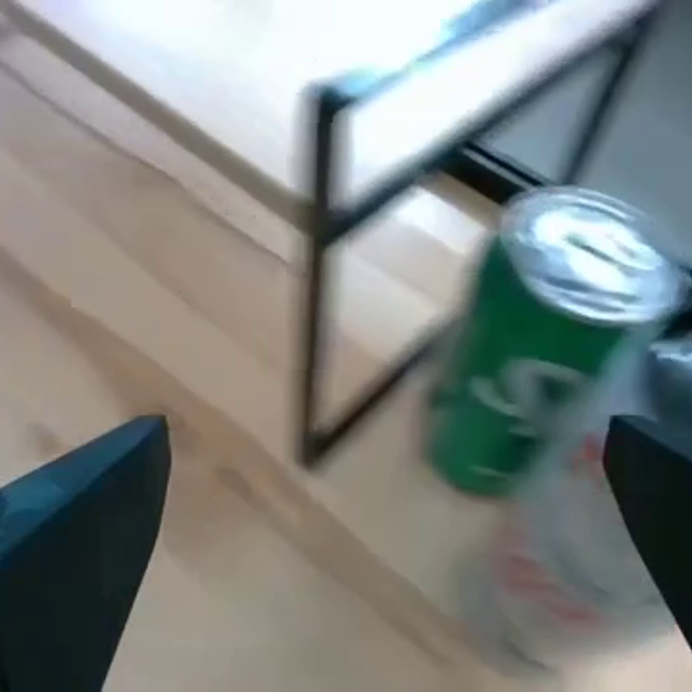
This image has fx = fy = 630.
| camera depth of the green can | 18.0 cm. |
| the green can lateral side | Right. |
